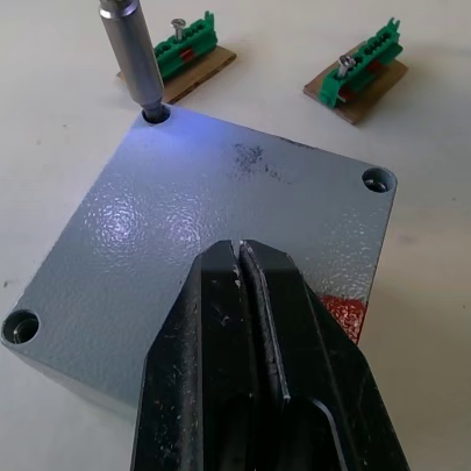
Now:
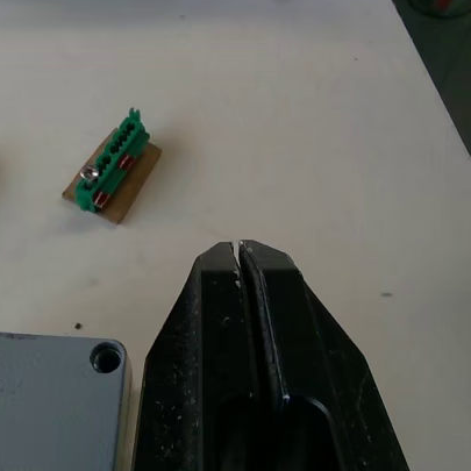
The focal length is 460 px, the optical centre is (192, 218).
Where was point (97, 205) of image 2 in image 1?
[340, 98]
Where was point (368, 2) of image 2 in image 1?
out of view
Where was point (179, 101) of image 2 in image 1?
[433, 30]
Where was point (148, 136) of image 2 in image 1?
[400, 49]
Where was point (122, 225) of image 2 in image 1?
[357, 126]
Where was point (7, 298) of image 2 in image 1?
hidden
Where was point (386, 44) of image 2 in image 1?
out of view
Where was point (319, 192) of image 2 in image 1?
out of view
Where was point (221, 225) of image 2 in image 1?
[460, 148]
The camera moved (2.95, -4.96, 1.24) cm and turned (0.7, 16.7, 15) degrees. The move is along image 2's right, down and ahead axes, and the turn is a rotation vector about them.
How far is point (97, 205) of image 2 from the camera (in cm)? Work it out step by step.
Match in image 1: (340, 98)
Lens distortion: small
With the camera's turn undone = (340, 98) rotated by (-0.7, -16.7, -15) degrees = (169, 93)
Disparity in y = 93 - 205 = -112 px
Pixels from centre = 93 - 218 = -125 px
Depth = (focal length * move down - pixels from centre * move ahead) / disparity = (460 * (-4.96) - (-125) * 1.24) / (-112) = (-2281.6 - (-155)) / (-112) = -2126.6 / (-112) = 19.0 cm
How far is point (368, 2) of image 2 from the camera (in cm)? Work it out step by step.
Match in image 1: out of view, so can't triangulate
Depth by eye: about 29.7 cm
